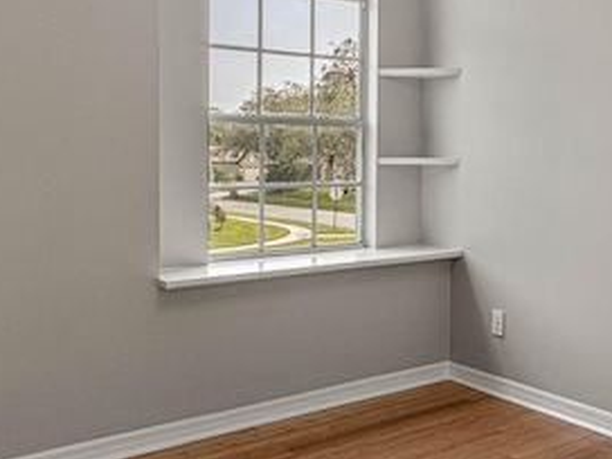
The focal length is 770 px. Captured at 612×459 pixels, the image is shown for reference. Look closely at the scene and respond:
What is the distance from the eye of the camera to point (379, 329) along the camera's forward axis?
12.8 feet

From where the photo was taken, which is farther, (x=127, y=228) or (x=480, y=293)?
(x=480, y=293)

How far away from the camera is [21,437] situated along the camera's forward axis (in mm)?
3102

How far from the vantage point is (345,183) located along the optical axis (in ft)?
13.7

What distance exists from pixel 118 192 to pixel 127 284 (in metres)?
0.37

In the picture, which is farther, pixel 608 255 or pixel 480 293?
pixel 480 293

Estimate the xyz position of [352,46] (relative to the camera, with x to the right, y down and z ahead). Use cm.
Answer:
(25, -100, 412)

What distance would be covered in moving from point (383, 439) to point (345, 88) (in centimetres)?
182

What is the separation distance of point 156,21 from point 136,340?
1299 millimetres

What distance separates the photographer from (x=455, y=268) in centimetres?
407

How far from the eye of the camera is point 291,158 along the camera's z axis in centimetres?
399

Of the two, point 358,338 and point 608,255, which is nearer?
point 608,255

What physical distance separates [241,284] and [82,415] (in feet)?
2.59

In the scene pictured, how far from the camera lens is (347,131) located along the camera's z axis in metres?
4.15

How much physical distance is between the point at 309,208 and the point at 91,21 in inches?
58.1

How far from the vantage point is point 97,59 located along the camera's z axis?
311 centimetres

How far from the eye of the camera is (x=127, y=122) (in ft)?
10.5

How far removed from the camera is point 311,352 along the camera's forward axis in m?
3.70

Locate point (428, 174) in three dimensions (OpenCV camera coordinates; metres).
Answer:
(0.69, -0.31, 4.24)

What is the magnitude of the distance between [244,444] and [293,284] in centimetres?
71

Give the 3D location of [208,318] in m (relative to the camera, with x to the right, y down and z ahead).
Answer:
(-0.40, 0.37, 3.44)
